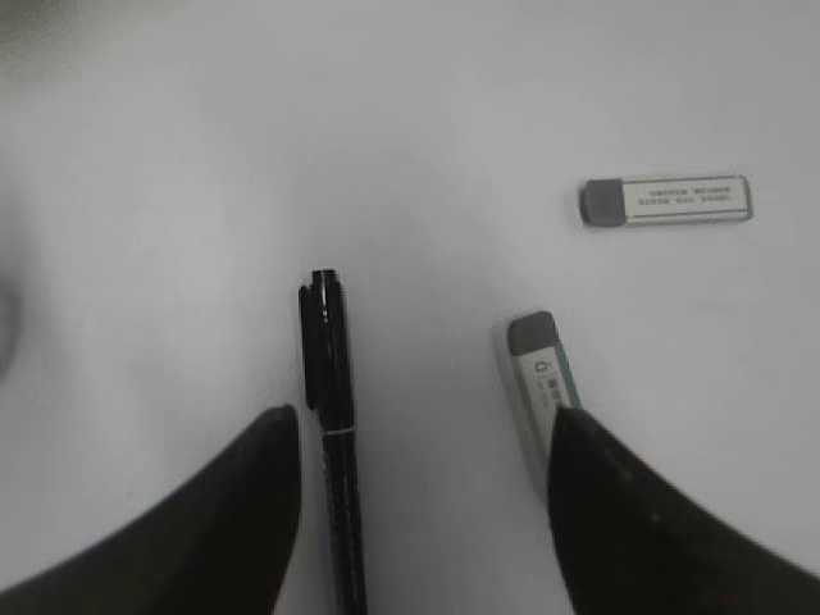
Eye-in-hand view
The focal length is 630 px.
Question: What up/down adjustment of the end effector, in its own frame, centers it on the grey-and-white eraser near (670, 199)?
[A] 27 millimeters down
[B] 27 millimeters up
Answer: [B] 27 millimeters up

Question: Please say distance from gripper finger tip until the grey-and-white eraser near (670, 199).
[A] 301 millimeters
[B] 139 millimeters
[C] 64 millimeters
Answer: [B] 139 millimeters

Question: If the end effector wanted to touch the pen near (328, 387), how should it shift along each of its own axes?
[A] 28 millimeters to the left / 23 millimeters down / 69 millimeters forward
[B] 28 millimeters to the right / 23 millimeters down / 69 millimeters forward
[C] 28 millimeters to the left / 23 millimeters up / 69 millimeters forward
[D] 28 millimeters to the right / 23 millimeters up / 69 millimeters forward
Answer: [A] 28 millimeters to the left / 23 millimeters down / 69 millimeters forward

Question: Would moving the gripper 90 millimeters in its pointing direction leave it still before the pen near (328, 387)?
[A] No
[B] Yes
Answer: [A] No

